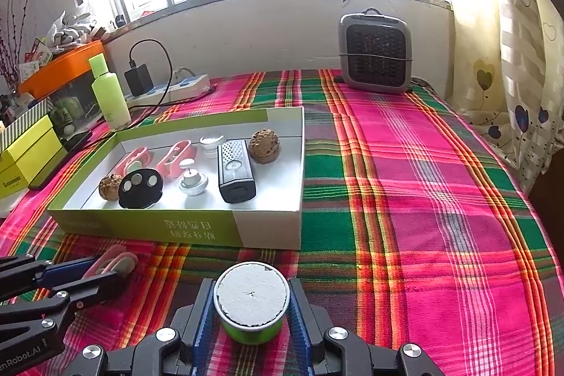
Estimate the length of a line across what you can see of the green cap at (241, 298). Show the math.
Physical size ≈ 3.4 cm
Opposite edges: (214, 288), (285, 315)
Size in the image = √((285 − 214)² + (315 − 288)²) = 76 px
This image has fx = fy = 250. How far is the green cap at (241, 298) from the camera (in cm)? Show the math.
Depth = focal length × physical size / size in the image = 250 × 3.4 / 76 = 11.2 cm
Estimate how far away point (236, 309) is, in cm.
10.4
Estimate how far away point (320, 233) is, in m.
0.164
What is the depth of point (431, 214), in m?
0.153
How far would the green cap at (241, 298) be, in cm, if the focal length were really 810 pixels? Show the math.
Depth = focal length × physical size / size in the image = 810 × 3.4 / 76 = 36.2 cm
